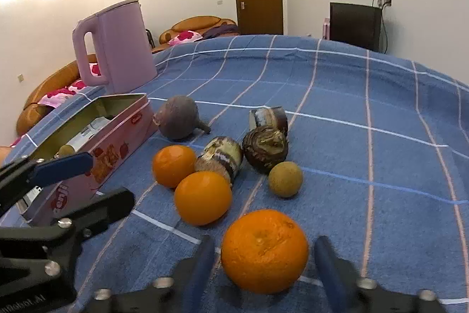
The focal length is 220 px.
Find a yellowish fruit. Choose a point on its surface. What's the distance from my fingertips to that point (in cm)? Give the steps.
Where the fingertips would meet: at (264, 243), depth ≈ 12.9 cm
Yellowish fruit: at (285, 178), depth ≈ 15.3 cm
Ahead = object depth - fingertip depth = 15.3 - 12.9 = 2.4 cm
Right of the fingertips ≈ 1.4 cm
Down from the fingertips ≈ -4.0 cm
Straight-line distance = sqrt(ahead^2 + right^2 + down^2) = sqrt(2.4^2 + 1.4^2 + (-4.0)^2) = 4.9 cm
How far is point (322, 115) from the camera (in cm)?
24.7
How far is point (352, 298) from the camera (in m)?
0.07
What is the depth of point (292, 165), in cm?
15.6
